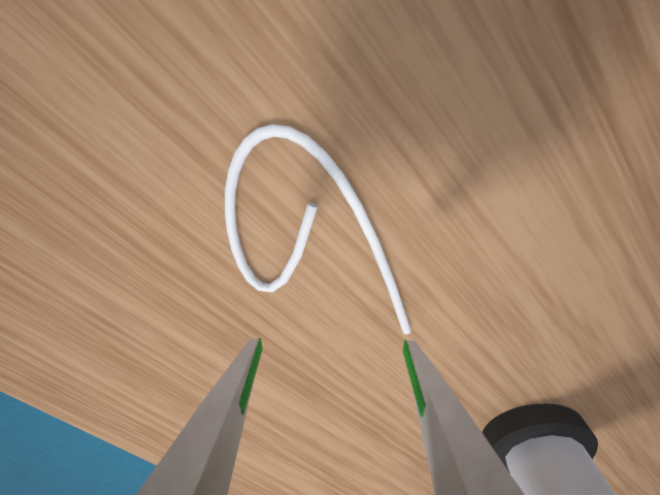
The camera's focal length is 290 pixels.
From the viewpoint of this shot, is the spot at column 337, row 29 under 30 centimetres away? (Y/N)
Y

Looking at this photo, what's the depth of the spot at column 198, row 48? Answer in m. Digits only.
0.140

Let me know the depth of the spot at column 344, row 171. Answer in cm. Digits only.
16.5

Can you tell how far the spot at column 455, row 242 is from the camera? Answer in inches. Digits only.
7.2

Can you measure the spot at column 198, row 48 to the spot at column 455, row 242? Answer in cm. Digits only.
17.6

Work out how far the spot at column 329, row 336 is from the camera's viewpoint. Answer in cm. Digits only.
22.7

